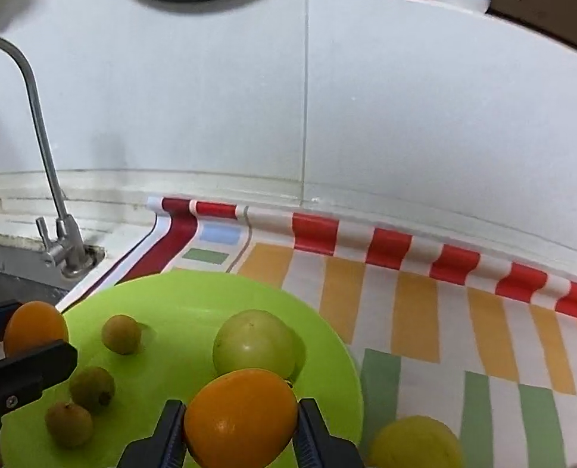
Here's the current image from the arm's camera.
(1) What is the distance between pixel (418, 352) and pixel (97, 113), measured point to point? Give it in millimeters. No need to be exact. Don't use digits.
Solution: three hundred ninety-six millimetres
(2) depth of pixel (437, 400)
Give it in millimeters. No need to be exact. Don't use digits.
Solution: two hundred ten millimetres
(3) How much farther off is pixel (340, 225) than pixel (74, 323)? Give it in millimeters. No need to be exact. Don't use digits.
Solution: one hundred two millimetres
